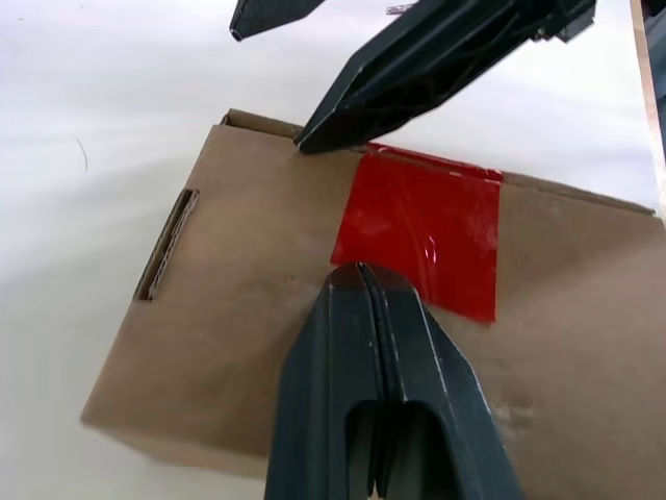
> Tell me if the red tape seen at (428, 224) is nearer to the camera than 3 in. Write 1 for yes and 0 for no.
0
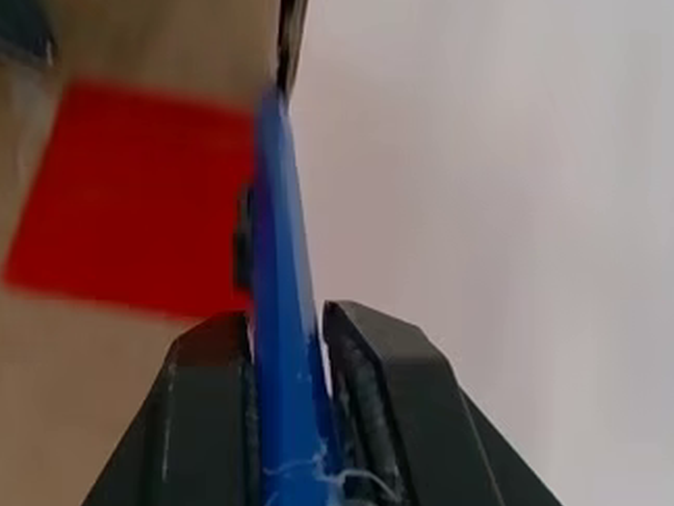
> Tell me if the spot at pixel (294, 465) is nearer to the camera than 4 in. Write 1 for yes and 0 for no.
1
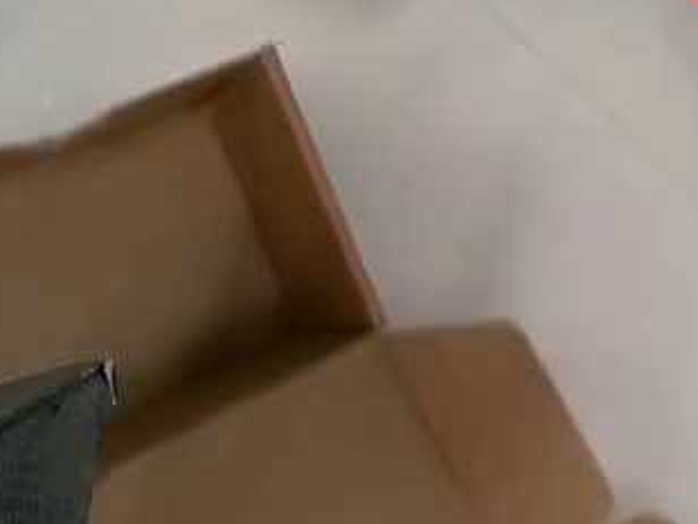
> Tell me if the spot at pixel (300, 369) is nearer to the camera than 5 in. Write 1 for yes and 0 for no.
0
